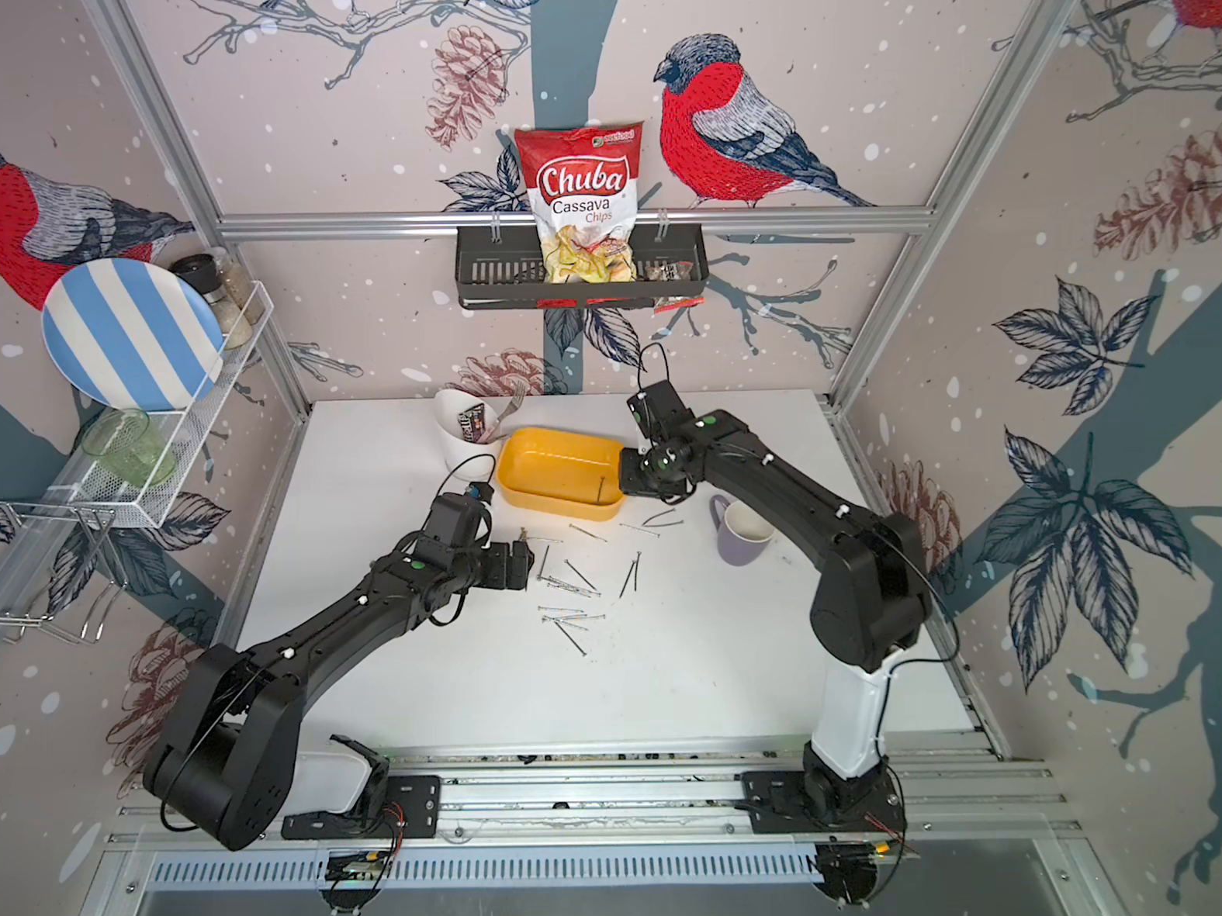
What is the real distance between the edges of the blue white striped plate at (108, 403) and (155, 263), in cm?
19.9
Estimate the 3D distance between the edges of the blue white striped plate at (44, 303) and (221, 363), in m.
0.194
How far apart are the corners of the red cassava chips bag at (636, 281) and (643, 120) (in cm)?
22.3
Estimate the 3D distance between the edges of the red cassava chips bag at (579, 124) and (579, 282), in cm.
21.7
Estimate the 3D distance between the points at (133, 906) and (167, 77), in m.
1.092
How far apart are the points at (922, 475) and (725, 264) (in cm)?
52.4
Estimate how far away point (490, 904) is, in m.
0.686
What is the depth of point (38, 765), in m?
0.645
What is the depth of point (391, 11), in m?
0.761
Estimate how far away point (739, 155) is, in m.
0.907
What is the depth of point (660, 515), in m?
1.046
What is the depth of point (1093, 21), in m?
0.691
